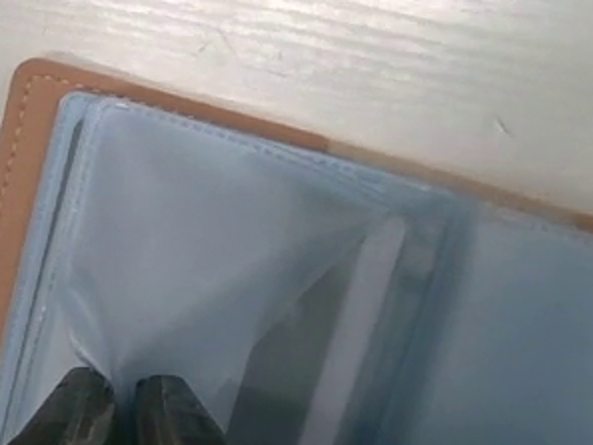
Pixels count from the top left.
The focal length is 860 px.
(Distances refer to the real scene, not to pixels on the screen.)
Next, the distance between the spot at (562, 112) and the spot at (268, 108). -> around 4.8cm
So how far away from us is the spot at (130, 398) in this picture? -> around 15.1cm
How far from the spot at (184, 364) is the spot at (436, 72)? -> around 6.6cm
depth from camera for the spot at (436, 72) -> around 15.5cm
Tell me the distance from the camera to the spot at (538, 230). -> around 15.0cm
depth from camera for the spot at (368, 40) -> around 15.6cm
